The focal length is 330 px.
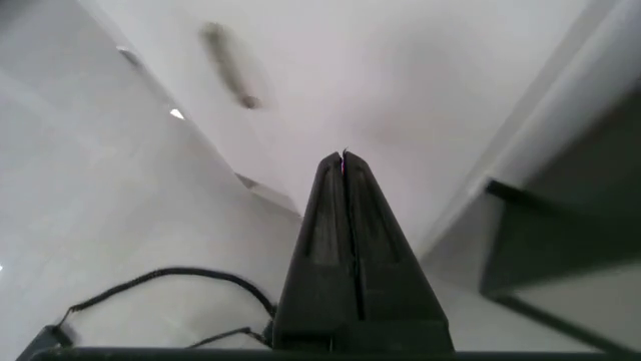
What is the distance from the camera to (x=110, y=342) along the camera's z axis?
878 mm

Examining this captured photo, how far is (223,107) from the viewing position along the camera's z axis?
23.47 inches

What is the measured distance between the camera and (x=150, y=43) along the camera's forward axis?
1.707ft

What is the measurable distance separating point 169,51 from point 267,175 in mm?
390

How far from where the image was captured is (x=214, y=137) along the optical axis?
0.771 metres

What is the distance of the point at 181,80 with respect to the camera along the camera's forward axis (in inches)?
22.89

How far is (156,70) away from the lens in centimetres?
59.4

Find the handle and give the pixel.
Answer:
(228, 65)

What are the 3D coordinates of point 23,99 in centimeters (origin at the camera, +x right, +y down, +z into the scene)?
(-108.1, -29.3, 120.1)

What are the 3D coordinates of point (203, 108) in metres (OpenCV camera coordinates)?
(-0.224, -0.139, 0.643)

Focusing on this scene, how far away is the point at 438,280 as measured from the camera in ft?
3.320

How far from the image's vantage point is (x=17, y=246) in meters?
0.964
